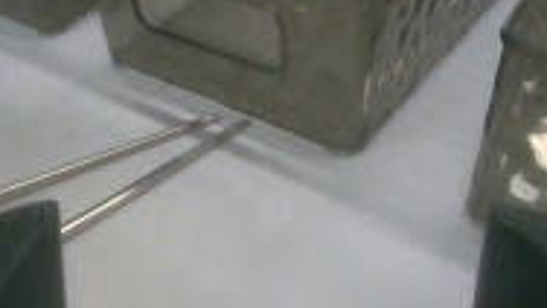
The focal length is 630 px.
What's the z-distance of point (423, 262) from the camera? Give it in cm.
23.1 cm
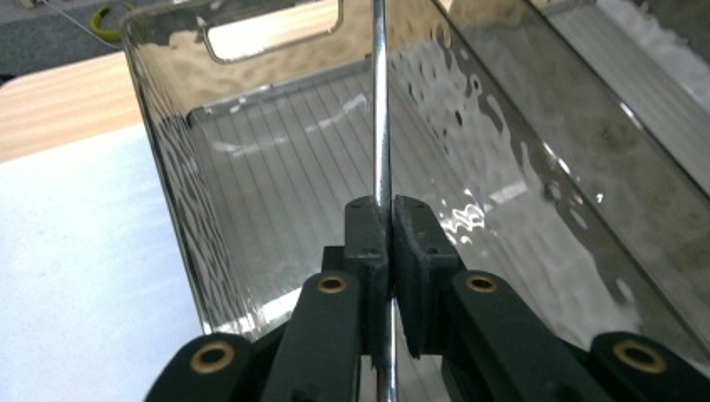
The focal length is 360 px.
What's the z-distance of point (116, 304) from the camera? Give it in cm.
19.0 cm
